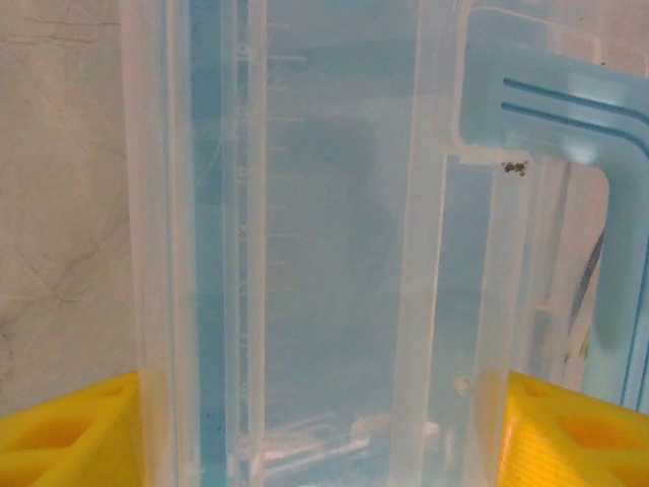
1. Tell the distance of the fingers tips to the lid at (325, 254). Use cm. Return JSON.
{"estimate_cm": 12.6}
